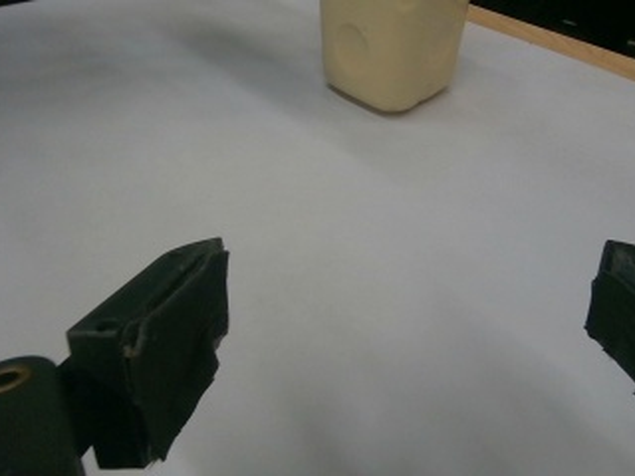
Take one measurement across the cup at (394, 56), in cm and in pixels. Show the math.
True size ≈ 9.7 cm
Opposite edges: (322, 56), (457, 56)
Size in the image = 457 - 322 = 135 px
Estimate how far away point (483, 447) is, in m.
0.16
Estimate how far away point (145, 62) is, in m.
0.35
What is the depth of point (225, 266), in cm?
8.7
